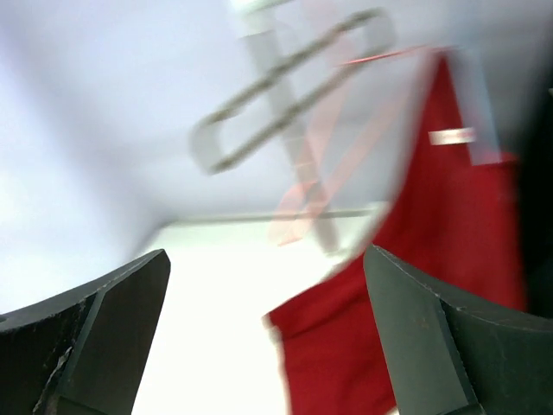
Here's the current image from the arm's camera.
Relative to the camera, is pixel (375, 307) nearer than pixel (161, 118)? Return a boolean.
True

What's the depth of pixel (49, 247) in this frame?
Around 0.822 m

How far from the camera would you say pixel (163, 28) is?
Around 0.694 m

Pixel (238, 278) — depth?
Around 0.772 m

How far into the scene is pixel (117, 176), counting from the camera?
Around 0.985 m

What is the direct line distance between pixel (375, 307) and pixel (238, 278)?
Around 0.659 m

